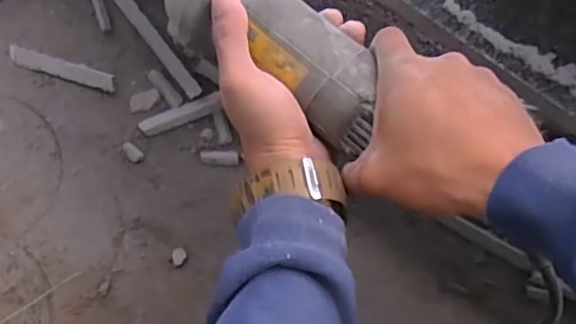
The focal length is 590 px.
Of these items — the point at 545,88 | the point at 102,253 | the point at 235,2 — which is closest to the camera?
the point at 235,2

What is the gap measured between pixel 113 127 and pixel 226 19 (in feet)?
1.007

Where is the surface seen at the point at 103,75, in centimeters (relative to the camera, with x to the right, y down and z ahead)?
(-20.0, -9.3, 62.5)

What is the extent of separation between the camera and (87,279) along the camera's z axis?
1.899 feet

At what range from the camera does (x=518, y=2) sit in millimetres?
420

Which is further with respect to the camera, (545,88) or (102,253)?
(102,253)

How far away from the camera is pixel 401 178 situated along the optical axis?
12.78 inches

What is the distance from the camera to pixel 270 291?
1.002 feet

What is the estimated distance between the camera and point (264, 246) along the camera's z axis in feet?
1.028

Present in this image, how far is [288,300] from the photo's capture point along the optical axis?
0.986 ft

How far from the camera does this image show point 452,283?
63.3 centimetres

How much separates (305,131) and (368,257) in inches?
11.73

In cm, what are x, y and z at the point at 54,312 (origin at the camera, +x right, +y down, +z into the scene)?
(-23.8, 15.2, 56.8)

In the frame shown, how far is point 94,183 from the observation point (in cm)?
60.5

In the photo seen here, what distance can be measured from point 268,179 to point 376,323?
320 mm

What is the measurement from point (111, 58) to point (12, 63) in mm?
109

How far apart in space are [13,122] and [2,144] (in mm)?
27

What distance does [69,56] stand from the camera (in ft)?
2.091

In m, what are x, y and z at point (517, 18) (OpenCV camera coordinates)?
(0.145, -0.092, 0.418)

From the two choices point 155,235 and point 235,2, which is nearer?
point 235,2

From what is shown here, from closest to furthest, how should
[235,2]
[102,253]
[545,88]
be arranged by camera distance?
[235,2] < [545,88] < [102,253]

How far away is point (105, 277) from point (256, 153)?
30.2 cm
